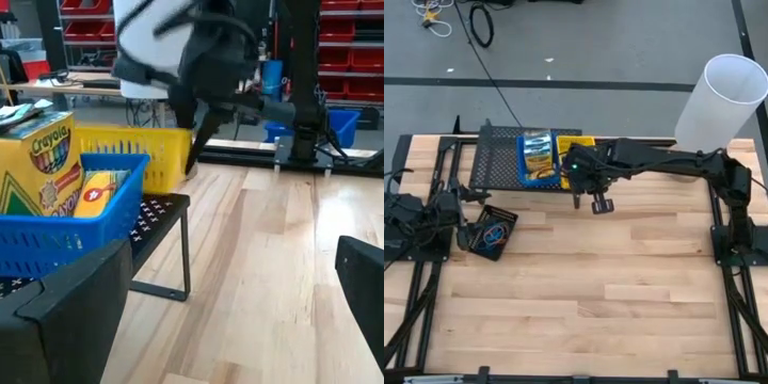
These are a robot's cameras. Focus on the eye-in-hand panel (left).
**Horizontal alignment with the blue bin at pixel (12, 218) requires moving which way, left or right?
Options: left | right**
left

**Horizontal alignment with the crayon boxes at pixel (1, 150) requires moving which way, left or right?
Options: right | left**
left

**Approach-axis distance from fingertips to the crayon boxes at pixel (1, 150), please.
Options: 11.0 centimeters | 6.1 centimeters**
11.0 centimeters

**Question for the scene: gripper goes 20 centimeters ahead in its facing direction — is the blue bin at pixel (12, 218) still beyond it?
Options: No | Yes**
No

